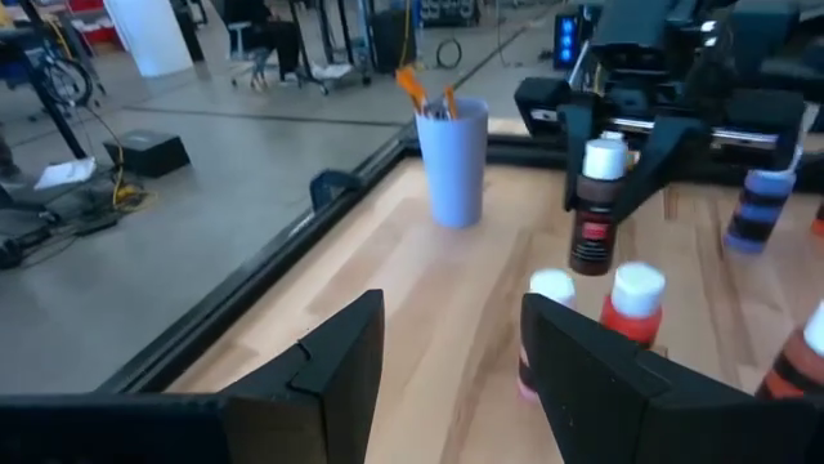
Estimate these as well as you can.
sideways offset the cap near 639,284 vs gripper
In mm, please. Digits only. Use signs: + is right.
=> +119
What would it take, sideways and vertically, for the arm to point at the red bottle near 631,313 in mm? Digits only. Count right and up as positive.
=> +117, -72
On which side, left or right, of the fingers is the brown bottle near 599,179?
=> right
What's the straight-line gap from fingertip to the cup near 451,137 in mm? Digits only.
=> 328
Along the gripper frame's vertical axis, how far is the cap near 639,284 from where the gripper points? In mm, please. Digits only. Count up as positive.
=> -53
